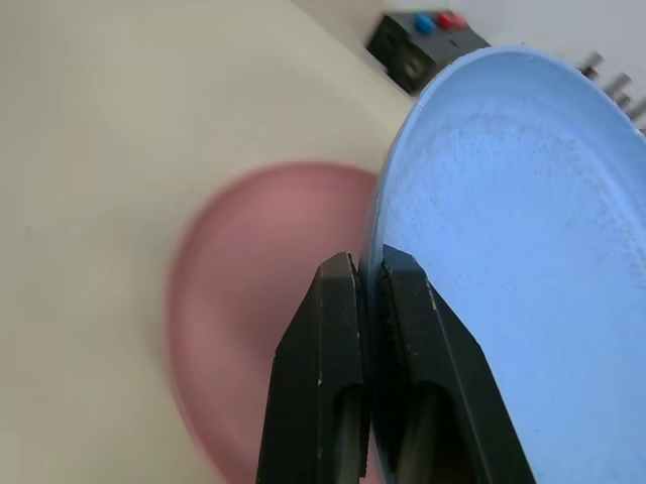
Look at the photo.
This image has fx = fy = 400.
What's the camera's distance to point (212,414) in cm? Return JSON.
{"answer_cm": 14.2}
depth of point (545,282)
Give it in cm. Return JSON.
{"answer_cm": 14.9}
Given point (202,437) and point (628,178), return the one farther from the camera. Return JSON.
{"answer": "point (628,178)"}
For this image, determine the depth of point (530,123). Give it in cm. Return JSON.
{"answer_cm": 16.1}
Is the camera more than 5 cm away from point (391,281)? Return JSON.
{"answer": true}
